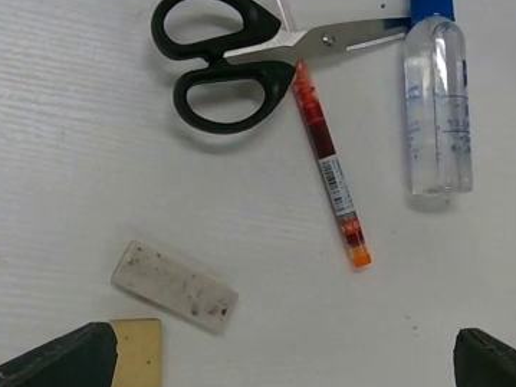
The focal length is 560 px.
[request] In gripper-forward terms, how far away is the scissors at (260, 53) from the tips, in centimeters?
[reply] 15.9cm
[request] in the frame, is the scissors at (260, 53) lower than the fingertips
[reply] no
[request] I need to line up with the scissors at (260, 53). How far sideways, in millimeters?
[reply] left by 14mm
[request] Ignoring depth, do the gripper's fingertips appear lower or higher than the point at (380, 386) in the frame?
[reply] higher
